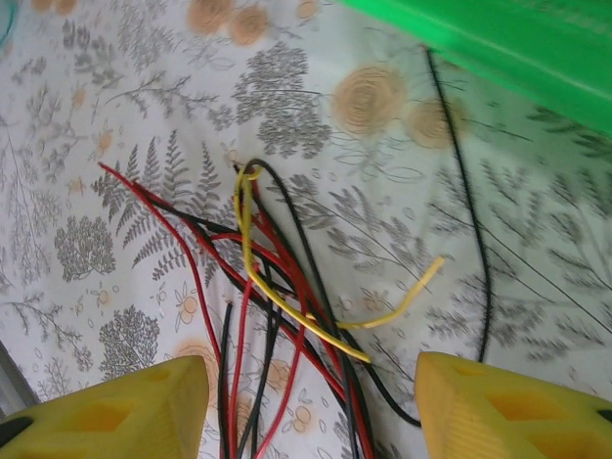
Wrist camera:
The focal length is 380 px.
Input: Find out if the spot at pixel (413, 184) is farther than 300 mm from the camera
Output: no
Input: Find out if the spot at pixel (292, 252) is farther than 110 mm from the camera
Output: yes
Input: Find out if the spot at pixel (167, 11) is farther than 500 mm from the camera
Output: no
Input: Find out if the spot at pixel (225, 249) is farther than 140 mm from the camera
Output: yes
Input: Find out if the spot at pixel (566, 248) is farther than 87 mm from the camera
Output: yes
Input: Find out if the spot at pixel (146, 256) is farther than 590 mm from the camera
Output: no
